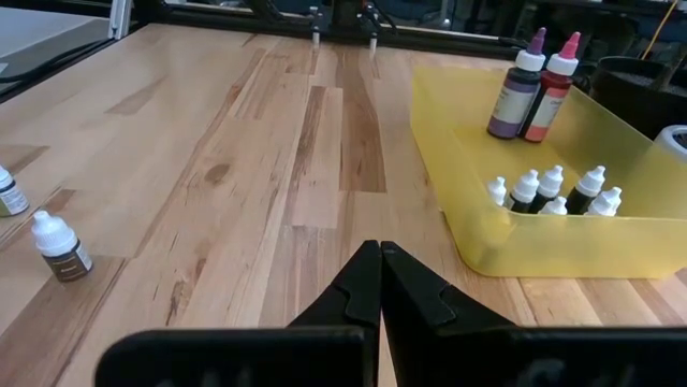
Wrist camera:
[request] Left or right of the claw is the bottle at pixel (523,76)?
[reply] right
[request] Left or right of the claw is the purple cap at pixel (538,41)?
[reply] right
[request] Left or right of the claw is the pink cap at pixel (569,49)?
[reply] right
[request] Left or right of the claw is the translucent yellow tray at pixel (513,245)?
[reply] right
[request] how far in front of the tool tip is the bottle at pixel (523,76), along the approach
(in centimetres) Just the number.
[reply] 29.7
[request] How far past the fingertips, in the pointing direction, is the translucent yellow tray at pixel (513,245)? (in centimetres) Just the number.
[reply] 10.7
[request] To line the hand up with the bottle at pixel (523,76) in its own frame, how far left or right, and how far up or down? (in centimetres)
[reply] right by 18.0 and up by 4.4
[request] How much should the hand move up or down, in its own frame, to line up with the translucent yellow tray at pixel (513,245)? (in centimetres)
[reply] down by 5.6
